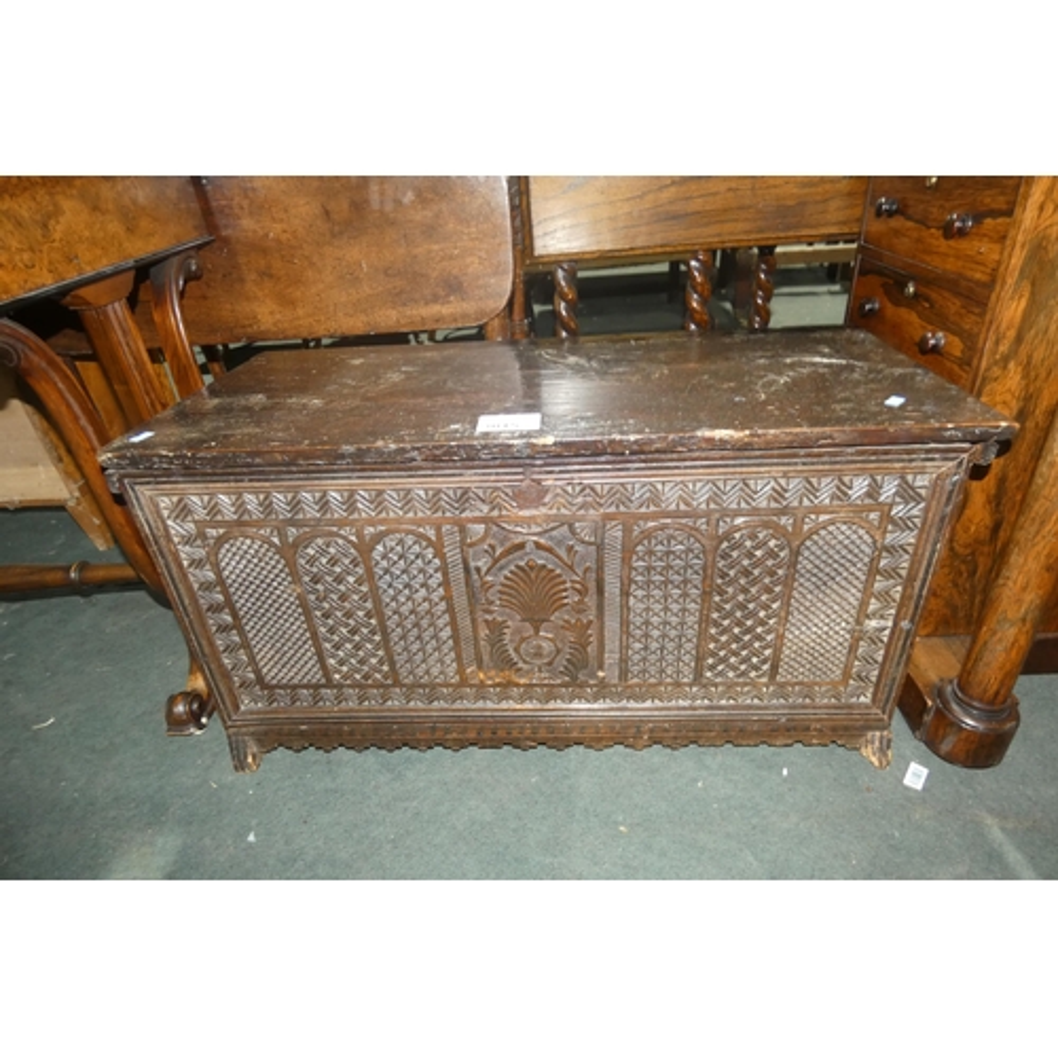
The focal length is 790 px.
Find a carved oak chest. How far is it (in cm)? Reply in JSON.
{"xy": [559, 540], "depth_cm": 80.7}
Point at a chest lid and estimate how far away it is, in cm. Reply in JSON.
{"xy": [559, 405], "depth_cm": 81.8}
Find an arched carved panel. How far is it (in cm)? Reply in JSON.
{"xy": [826, 602], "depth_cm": 83.7}
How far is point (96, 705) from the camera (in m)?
1.121
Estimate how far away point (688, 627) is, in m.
0.860
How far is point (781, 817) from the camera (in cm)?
90.3
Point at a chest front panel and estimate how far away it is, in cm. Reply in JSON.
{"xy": [551, 589], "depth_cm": 83.7}
